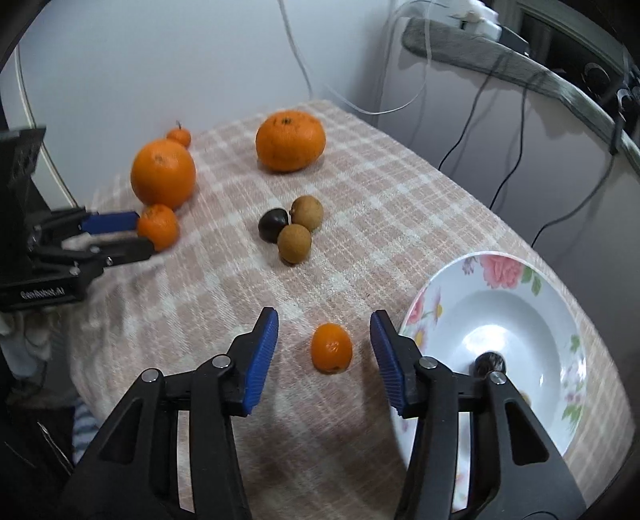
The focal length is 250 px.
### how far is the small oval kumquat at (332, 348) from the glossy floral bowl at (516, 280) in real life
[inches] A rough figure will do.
Somewhere around 6 inches.

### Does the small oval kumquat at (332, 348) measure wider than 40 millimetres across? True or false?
false

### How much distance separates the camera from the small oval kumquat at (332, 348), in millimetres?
That's 127 millimetres.

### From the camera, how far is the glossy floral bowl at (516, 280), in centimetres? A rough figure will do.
14 centimetres, roughly.

